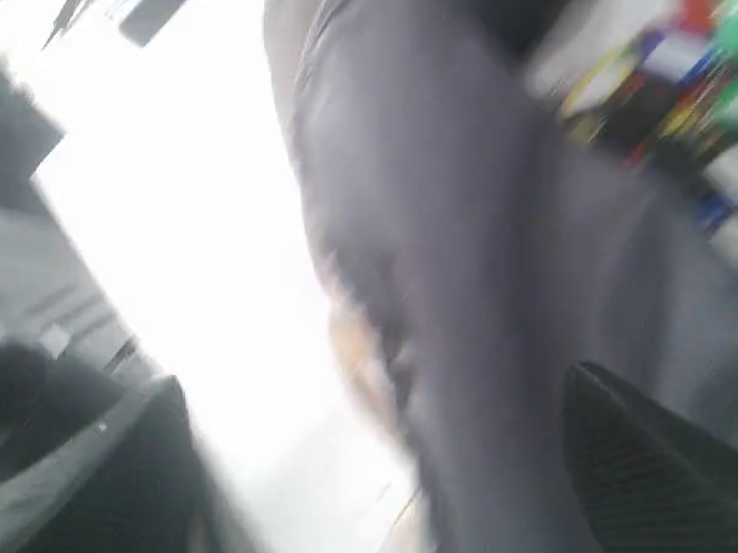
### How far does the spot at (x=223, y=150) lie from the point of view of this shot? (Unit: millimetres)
about 689 millimetres

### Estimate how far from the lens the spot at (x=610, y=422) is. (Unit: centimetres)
about 10 centimetres

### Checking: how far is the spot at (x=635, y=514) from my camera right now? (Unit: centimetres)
about 9 centimetres

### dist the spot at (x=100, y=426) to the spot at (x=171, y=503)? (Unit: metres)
about 0.02 metres

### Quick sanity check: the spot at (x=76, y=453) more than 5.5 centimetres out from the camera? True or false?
true

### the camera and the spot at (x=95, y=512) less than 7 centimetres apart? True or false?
false

